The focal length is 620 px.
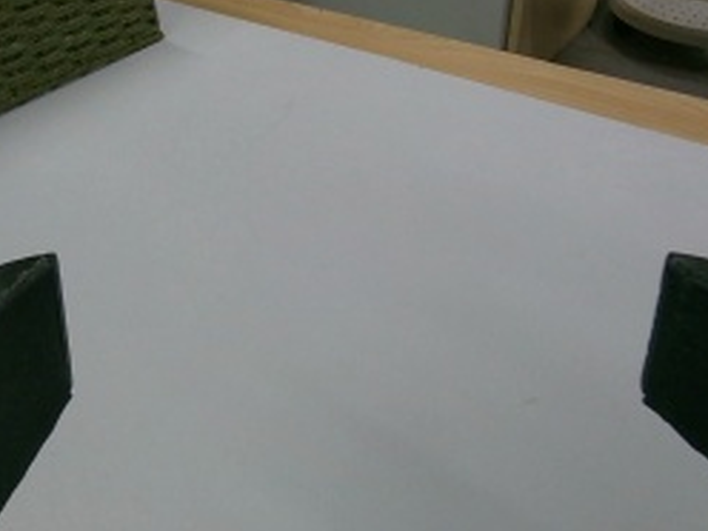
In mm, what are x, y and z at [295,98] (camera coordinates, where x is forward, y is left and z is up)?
(431, 42, 118)

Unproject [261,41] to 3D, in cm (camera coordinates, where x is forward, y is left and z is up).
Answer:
(50.4, 7.7, 18.7)

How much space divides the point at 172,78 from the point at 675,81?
1.544m

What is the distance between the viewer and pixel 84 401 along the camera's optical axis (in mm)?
252

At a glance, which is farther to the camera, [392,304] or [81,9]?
[81,9]

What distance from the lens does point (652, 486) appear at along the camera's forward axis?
22.5 cm

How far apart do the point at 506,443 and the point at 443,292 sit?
79mm

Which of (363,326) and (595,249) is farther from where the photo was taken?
(595,249)

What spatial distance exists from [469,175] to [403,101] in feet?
0.309

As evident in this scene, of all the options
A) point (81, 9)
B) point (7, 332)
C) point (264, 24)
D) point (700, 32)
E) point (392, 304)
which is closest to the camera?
point (7, 332)

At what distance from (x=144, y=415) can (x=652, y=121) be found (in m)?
0.367

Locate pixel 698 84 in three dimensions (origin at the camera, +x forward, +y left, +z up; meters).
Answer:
(1.617, -0.862, 0.459)

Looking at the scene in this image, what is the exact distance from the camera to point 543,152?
0.372 m

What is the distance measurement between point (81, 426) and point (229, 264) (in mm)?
105

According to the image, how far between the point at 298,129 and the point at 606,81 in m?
0.236

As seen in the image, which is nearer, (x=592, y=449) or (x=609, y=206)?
(x=592, y=449)

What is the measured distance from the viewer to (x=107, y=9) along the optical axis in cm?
46.4

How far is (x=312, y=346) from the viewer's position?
27.2 centimetres

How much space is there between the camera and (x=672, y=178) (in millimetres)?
351

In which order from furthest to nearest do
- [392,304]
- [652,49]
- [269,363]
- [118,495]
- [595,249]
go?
1. [652,49]
2. [595,249]
3. [392,304]
4. [269,363]
5. [118,495]

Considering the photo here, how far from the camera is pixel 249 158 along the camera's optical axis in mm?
378

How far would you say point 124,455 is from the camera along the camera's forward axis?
0.768ft

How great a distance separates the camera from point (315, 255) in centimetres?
31.4
